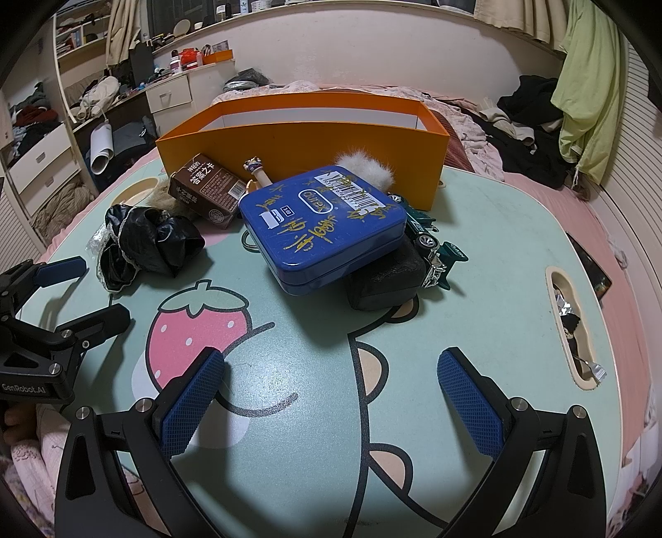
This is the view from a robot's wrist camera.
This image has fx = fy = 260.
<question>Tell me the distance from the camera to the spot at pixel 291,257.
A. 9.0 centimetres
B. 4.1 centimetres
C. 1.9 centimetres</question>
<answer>A. 9.0 centimetres</answer>
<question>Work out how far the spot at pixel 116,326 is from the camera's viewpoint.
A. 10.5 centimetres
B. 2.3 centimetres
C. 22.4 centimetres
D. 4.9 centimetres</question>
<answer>A. 10.5 centimetres</answer>
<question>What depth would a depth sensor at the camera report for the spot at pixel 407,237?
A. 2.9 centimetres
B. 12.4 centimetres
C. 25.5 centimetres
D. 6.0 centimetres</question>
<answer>B. 12.4 centimetres</answer>
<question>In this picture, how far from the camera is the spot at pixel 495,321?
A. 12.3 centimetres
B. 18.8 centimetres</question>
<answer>A. 12.3 centimetres</answer>
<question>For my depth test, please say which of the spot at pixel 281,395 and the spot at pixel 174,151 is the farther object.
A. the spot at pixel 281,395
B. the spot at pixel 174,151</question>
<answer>B. the spot at pixel 174,151</answer>
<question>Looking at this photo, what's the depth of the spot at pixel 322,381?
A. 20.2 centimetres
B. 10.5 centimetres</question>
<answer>B. 10.5 centimetres</answer>
